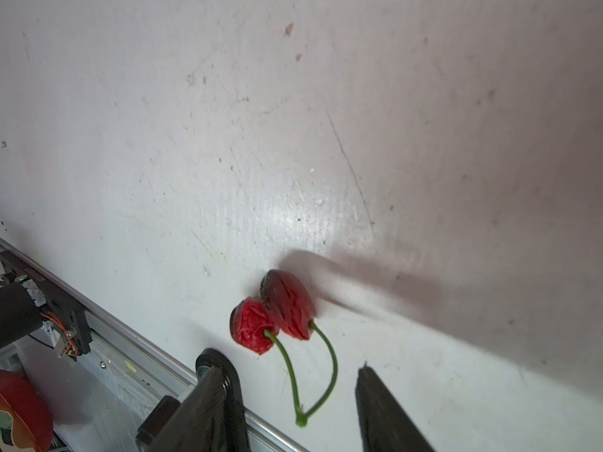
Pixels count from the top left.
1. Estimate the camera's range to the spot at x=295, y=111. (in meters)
0.109
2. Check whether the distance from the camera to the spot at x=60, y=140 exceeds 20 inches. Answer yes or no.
no
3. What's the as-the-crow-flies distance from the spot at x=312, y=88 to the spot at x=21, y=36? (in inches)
9.0
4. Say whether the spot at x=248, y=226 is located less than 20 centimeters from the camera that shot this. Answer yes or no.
yes
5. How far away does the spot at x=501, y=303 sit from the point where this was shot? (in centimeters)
9.7
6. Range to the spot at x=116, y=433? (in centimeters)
38.4
